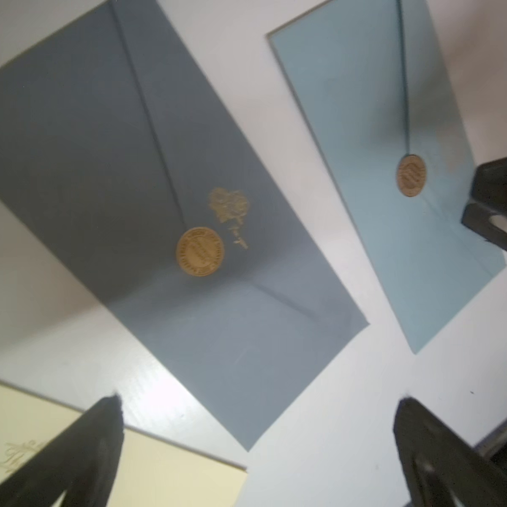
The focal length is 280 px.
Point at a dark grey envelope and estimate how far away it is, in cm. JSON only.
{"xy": [98, 134], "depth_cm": 13.4}
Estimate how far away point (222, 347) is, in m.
0.17
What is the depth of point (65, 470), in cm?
6.8
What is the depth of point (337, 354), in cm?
19.0
